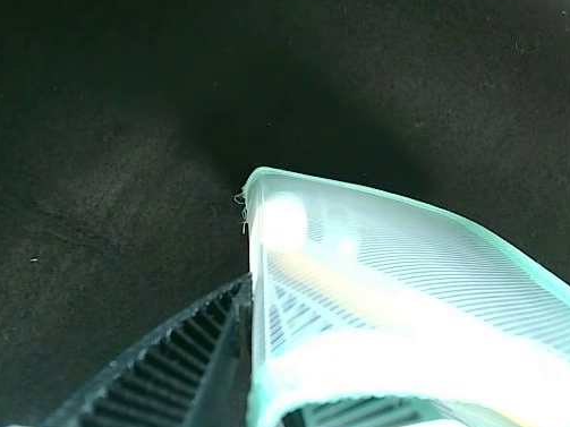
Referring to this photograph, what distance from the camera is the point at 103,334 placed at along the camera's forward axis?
0.207 metres

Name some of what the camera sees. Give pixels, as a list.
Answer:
- pouch (393,284)

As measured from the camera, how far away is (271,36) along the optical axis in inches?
7.78

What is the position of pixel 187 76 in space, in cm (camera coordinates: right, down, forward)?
(-3.7, -5.2, 19.7)

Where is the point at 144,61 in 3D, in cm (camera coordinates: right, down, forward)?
(-5.3, -5.7, 19.5)

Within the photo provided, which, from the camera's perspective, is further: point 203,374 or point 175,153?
point 175,153

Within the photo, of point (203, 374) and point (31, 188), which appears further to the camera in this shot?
point (31, 188)

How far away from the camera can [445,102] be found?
0.207 meters

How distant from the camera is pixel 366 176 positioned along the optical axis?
0.209m

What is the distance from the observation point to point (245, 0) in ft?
0.639

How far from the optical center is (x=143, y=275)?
8.08 inches

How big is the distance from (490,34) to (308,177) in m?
0.093

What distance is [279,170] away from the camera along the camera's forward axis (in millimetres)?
206

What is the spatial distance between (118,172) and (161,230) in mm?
27

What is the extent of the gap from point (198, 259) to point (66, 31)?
9.8 cm

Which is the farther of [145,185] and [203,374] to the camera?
[145,185]

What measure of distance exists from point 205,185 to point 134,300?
5.4 cm

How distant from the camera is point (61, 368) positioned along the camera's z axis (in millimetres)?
208
